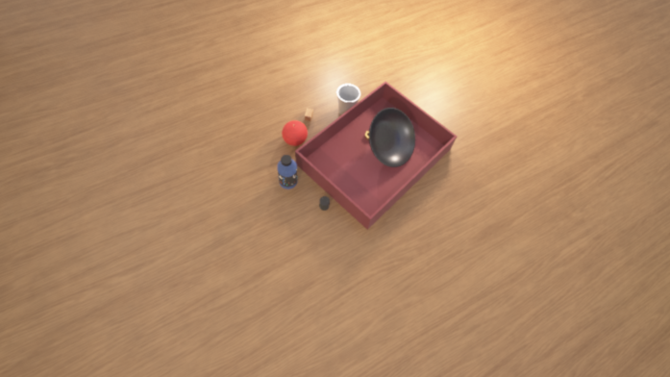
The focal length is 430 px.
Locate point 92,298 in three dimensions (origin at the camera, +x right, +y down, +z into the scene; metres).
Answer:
(-0.598, 0.271, 1.118)

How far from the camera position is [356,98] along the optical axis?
4.546 ft

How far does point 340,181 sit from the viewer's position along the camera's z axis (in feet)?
4.265

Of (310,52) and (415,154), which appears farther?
(310,52)

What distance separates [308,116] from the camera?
1.381 m

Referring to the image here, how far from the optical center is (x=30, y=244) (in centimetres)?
117.5

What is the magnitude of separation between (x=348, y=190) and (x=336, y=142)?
17.4 cm

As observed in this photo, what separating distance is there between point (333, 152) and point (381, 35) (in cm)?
56.3

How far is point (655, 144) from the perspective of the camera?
4.681 feet

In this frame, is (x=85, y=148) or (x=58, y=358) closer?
(x=58, y=358)

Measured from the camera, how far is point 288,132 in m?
1.297

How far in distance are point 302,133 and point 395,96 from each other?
342mm

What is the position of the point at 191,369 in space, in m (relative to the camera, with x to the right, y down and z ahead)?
(-0.334, 0.424, 1.051)

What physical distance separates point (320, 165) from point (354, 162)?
10.5 centimetres

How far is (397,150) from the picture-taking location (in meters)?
1.357

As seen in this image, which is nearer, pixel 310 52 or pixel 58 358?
pixel 58 358

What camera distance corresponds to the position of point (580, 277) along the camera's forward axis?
1.195m

